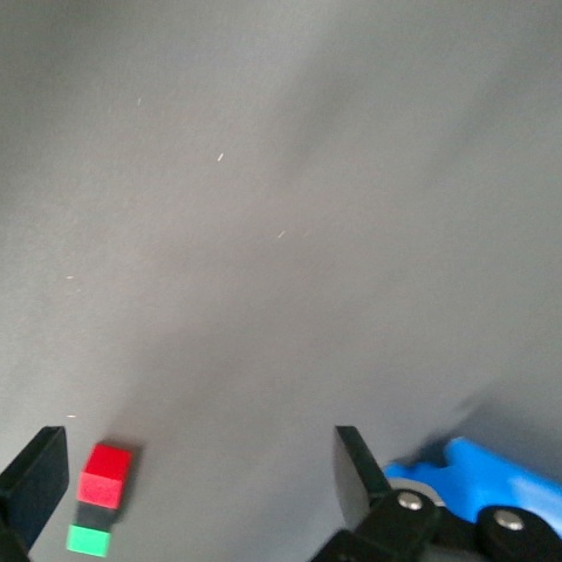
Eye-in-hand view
**I'm about to grab the red cube at (107, 467). How wide is it? In inches, please.**
1.4 in

**Tell me the distance from the viewpoint to the red cube at (107, 467). In inches, please.**
14.9 in

